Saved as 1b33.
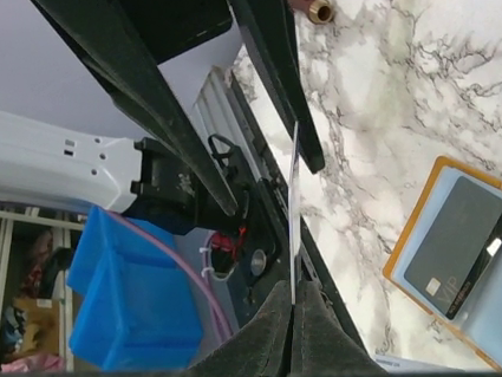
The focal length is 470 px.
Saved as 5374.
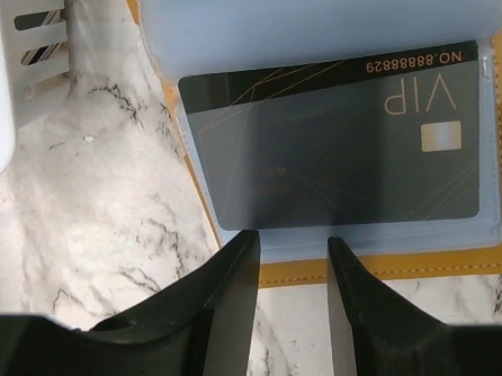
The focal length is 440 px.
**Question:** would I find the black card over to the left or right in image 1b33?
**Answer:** Right.

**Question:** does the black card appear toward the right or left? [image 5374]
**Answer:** Right.

